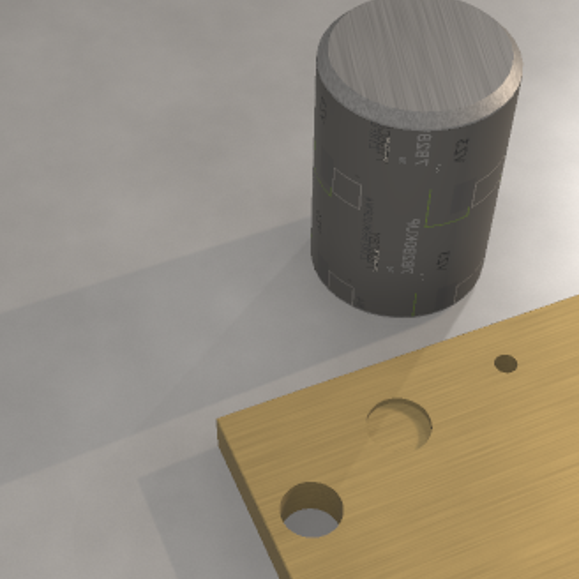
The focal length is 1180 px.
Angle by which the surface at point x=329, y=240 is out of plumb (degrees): 0
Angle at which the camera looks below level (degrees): 49
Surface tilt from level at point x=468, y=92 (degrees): 0
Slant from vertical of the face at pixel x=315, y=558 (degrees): 90
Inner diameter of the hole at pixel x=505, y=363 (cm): 0.9
